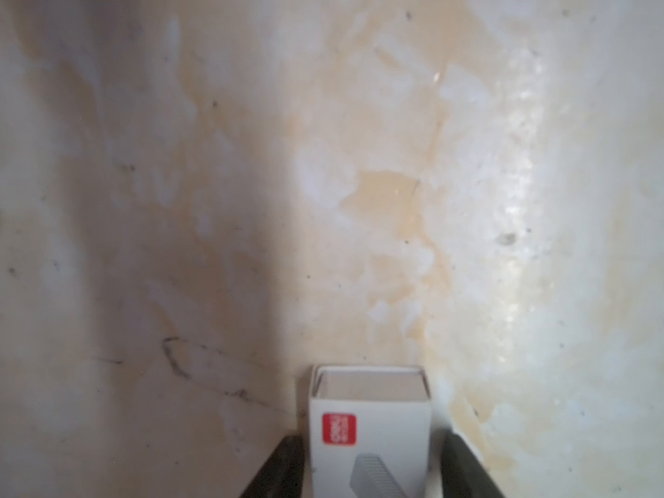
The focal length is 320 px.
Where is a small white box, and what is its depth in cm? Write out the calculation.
Location: (369, 482)
Edges: (310, 461), (427, 461)
Size in pixels = 427 - 310 = 117 px
Actual size: about 3.0 cm
Distance = focal length * actual size / size in pixels = 320 * 3.0 / 117 = 8.2 cm
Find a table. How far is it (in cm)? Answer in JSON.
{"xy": [546, 242], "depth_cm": 8.2}
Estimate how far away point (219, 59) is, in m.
0.073
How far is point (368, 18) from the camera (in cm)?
7.0
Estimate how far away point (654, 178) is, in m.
0.078
